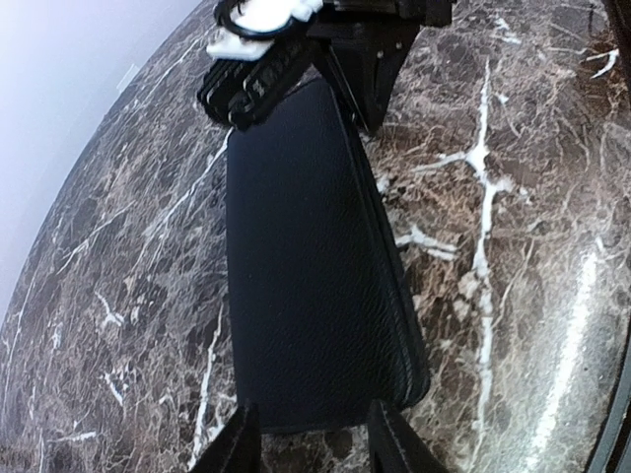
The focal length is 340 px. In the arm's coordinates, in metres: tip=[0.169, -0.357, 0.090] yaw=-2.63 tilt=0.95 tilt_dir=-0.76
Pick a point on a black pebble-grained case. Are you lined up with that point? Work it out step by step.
Black pebble-grained case: pixel (327, 340)
Going straight down, the gripper lands at: (376, 406)
Offset right in the image ≈ -0.024 m
Offset up in the image ≈ 0.037 m
Image right, in the arm's axes = (cos(yaw), sin(yaw)) = (cos(-2.63), sin(-2.63)) = (-0.872, -0.490)
Image up, in the arm's axes = (-sin(yaw), cos(yaw)) = (0.490, -0.872)
Move = offset right × image right + offset up × image up = -0.024 × (-0.872, -0.490) + 0.037 × (0.490, -0.872) = (0.039, -0.021) m
Goal = tip + move = (0.169, -0.357) + (0.039, -0.021) = (0.208, -0.378) m
Distance to move = √(0.039² + (-0.021)²) = 0.044 m
Lined up (within 0.02 m)? 0.044 ≥ 0.02, so no
